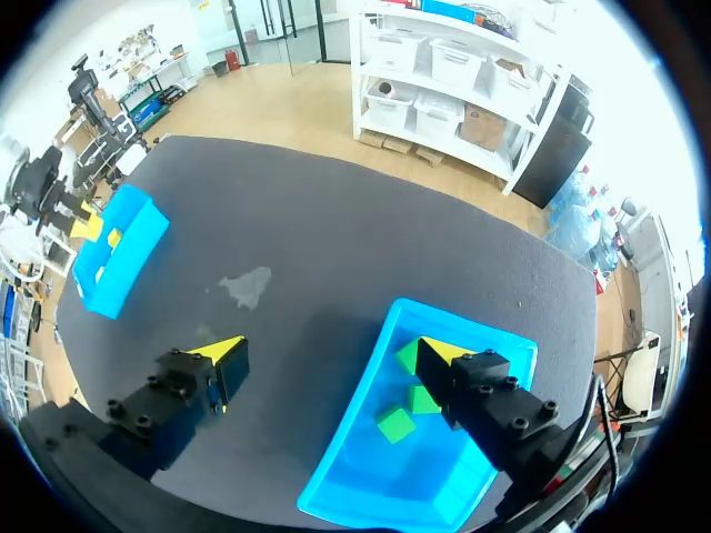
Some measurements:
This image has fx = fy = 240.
Which object has the greater depth, the surface at (x=179, y=189) or the surface at (x=179, y=370)?
The surface at (x=179, y=189).
Which object has the greater depth, the surface at (x=447, y=258) or the surface at (x=199, y=120)?
The surface at (x=199, y=120).
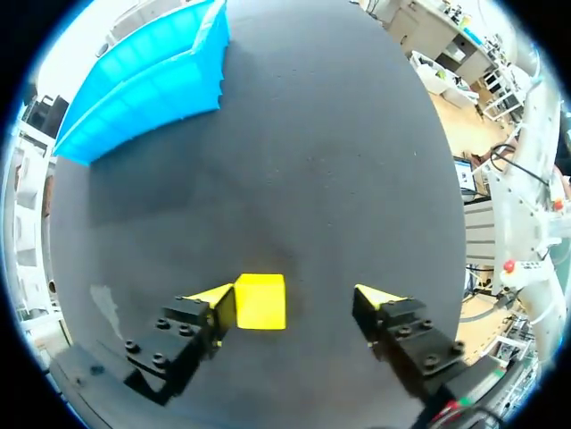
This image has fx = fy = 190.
Which object has the greater depth, the surface at (x=153, y=275) or the yellow cube @ (x=260, y=302)?
The surface at (x=153, y=275).
Which object has the greater depth, the surface at (x=423, y=251) or the surface at (x=155, y=95)?
The surface at (x=423, y=251).
